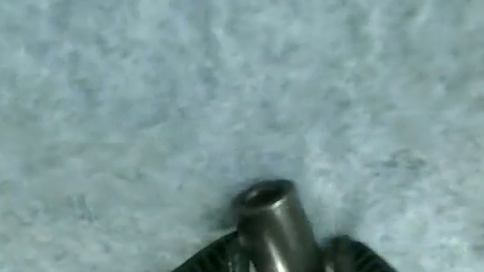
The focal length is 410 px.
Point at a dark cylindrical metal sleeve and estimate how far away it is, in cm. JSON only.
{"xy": [277, 238], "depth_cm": 10.1}
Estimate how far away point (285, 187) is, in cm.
10.4
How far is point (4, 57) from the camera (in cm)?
9.6
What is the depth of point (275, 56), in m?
0.097
